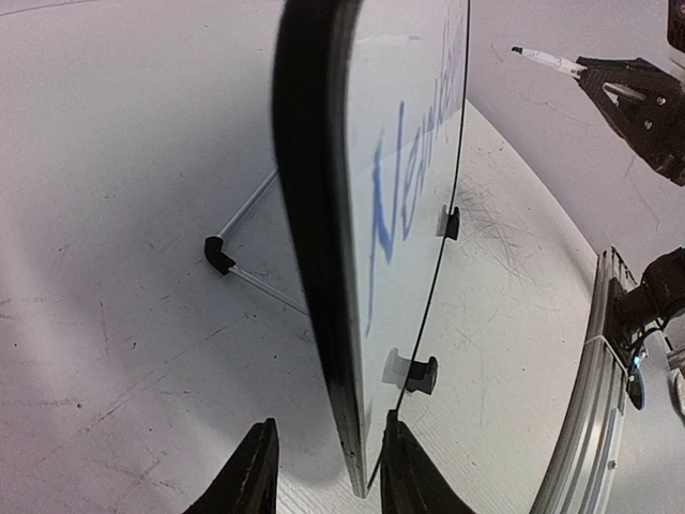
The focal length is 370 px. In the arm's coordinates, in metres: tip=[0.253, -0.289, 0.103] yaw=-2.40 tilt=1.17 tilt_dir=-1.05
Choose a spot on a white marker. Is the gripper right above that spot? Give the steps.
White marker: pixel (562, 64)
Where the gripper would land: (242, 458)
Gap right in the picture ≈ 0.118 m
Gap up in the picture ≈ 0.196 m
Picture right, in the arm's axes = (cos(yaw), sin(yaw)) = (cos(-2.40), sin(-2.40)) = (-0.737, -0.675)
Picture up, in the arm's axes = (-sin(yaw), cos(yaw)) = (0.675, -0.737)
Move = gap right · picture right + gap up · picture up = 0.118 · (-0.737, -0.675) + 0.196 · (0.675, -0.737) = (0.045, -0.224) m
Target = tip + move = (0.253, -0.289) + (0.045, -0.224) = (0.298, -0.513) m
Length of the move = √(0.045² + (-0.224)²) = 0.228 m
Lined up (within 0.02 m)? 0.228 ≥ 0.02, so no
